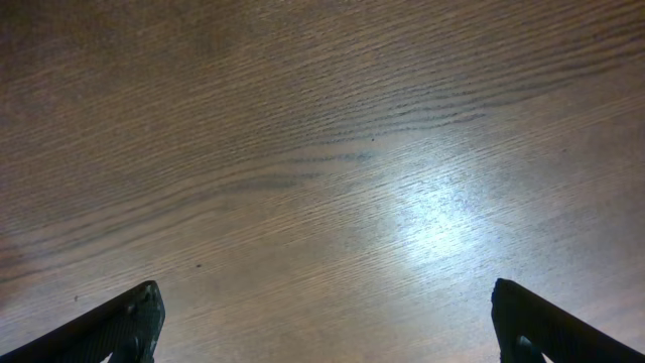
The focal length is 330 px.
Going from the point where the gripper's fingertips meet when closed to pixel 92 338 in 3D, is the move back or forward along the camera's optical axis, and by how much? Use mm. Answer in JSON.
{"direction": "back", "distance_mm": 28}

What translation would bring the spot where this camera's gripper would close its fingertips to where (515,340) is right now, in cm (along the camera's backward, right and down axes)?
(1.8, 4.6, 0.3)

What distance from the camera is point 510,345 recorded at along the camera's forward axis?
0.08m

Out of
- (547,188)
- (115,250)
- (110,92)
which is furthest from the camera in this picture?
(547,188)

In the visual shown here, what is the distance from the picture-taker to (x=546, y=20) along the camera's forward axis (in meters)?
0.19

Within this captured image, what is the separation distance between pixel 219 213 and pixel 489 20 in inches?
7.77

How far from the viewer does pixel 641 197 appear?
254 millimetres

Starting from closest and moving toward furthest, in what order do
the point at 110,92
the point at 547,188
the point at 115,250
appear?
the point at 110,92 < the point at 115,250 < the point at 547,188

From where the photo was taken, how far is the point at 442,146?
212 mm

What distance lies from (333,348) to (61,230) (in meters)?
0.21

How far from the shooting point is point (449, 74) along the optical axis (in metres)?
0.19

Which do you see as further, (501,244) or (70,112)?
(501,244)

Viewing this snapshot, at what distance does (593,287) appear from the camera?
28.8 centimetres

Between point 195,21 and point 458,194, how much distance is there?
7.64 inches

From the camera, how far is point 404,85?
19.3 cm

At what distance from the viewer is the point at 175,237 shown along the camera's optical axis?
0.21m

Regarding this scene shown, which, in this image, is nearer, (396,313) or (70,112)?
(70,112)

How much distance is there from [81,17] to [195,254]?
14.5 centimetres

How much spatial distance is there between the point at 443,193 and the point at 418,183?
0.02m

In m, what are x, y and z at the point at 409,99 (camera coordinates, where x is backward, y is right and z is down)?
(-0.197, 0.054, -0.049)

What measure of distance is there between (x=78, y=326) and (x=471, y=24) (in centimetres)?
21.6

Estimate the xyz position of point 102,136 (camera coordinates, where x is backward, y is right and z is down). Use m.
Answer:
(-0.180, -0.120, -0.024)

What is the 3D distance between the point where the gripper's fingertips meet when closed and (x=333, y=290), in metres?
0.16

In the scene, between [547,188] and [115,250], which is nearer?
[115,250]

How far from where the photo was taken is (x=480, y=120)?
0.684 feet

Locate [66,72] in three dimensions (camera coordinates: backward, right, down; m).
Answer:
(-0.165, -0.129, -0.055)

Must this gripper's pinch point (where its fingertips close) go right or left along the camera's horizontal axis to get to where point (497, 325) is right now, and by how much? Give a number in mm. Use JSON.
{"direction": "right", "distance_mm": 46}
